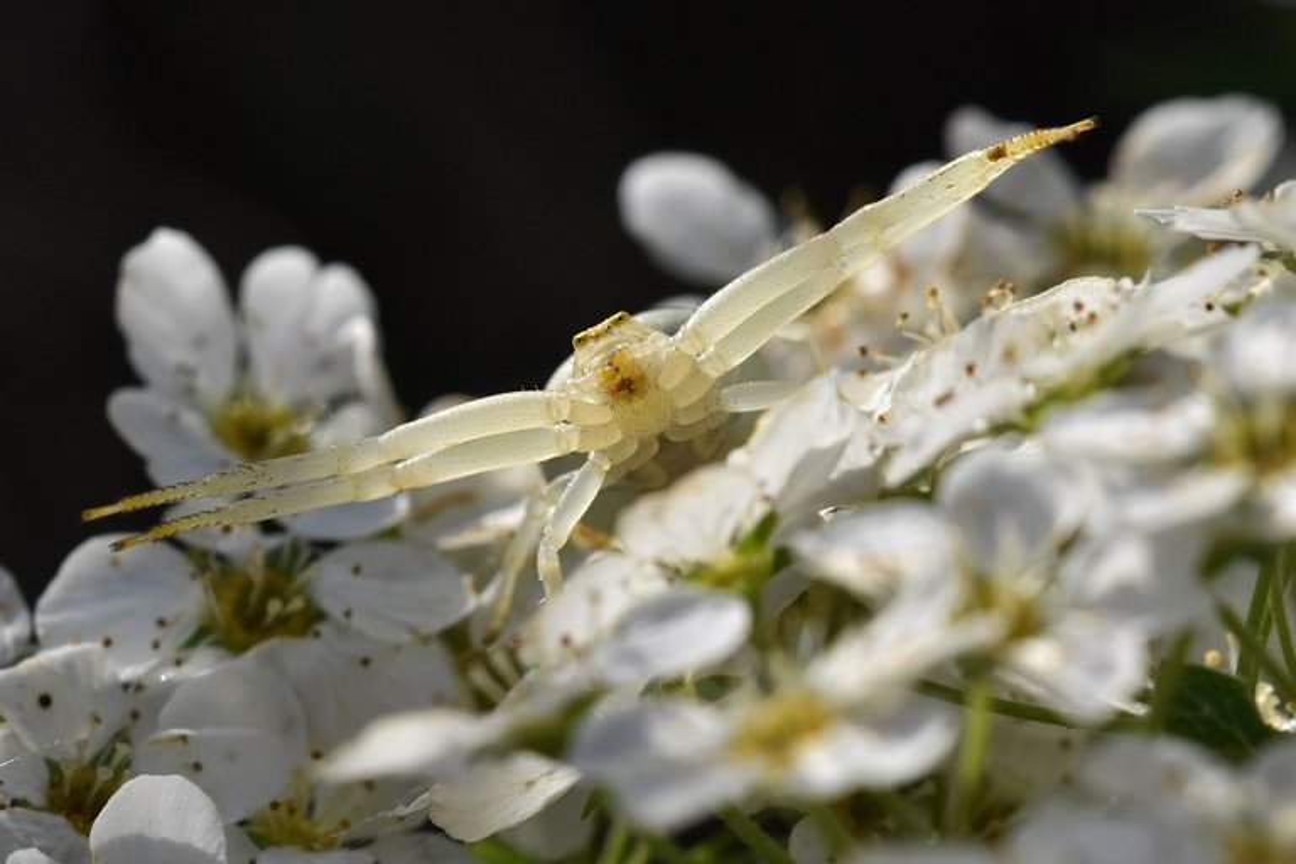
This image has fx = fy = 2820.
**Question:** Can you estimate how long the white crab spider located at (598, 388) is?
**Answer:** 22 millimetres

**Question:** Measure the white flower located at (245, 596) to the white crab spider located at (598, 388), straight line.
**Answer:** 9 millimetres

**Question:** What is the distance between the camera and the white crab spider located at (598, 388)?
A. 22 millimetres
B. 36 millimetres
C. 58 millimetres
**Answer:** C. 58 millimetres

